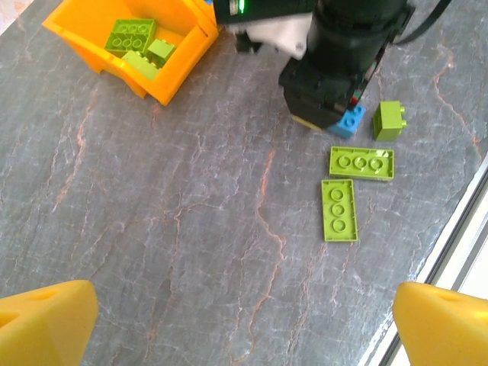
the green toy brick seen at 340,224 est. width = 0.031 meters.
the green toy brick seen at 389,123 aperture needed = 0.033 meters.
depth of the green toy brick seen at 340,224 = 0.305 meters.
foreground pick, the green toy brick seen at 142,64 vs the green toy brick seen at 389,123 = The green toy brick seen at 389,123.
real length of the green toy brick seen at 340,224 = 0.065 meters.
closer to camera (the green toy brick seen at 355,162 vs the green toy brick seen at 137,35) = The green toy brick seen at 355,162.
